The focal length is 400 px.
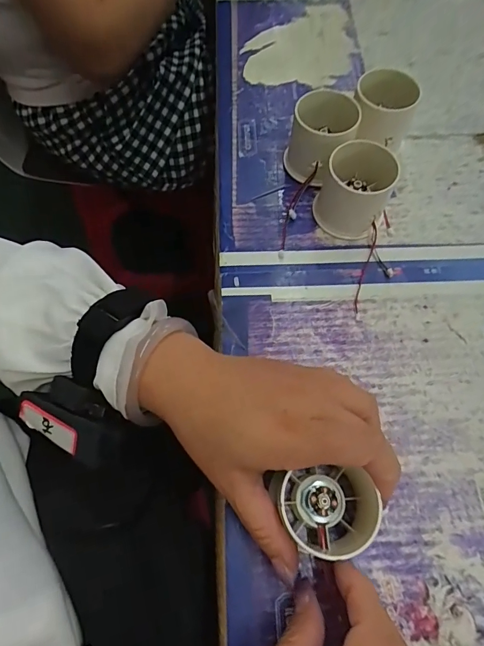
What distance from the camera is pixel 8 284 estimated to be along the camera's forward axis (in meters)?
0.254

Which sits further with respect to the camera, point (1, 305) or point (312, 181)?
point (312, 181)

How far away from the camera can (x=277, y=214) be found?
1.071 feet

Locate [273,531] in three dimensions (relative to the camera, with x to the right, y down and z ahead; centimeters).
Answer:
(1.6, 10.9, 20.8)

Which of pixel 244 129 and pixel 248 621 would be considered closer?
pixel 248 621

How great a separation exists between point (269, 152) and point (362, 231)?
11.2cm

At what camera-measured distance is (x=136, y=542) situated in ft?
0.891

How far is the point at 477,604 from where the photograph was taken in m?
0.223

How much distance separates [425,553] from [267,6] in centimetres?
52.2

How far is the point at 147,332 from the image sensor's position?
23.1cm

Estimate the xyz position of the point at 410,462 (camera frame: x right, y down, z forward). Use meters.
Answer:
(0.108, 0.089, 0.254)

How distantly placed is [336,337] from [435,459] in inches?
3.96

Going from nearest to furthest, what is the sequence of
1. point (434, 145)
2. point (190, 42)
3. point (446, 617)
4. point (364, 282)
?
point (446, 617), point (364, 282), point (434, 145), point (190, 42)

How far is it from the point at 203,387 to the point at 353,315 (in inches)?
5.17

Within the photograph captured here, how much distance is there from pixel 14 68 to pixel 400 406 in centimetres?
58.9

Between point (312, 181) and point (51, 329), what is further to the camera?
point (312, 181)

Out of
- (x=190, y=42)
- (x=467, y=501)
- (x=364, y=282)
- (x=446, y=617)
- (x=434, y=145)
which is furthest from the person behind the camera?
(x=190, y=42)

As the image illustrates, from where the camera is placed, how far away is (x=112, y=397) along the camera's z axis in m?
0.226

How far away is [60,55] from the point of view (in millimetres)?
453

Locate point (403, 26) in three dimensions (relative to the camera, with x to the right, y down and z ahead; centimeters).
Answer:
(17.3, -31.7, 42.4)

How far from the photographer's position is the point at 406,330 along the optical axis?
288 mm

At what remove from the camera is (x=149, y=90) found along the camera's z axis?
0.514 m

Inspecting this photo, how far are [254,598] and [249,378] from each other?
125mm
